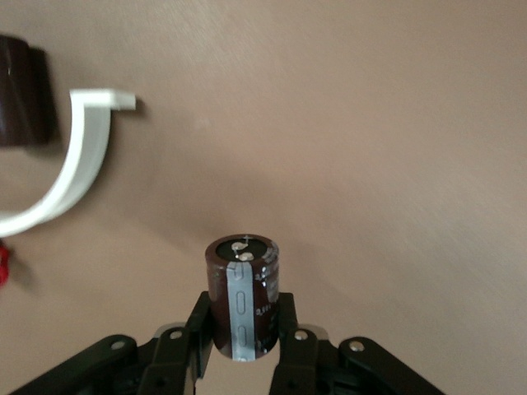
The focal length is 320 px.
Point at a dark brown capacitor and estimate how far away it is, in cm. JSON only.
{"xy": [22, 127], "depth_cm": 18.4}
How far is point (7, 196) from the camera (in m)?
0.22
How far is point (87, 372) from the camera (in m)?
0.10
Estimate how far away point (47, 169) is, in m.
0.21
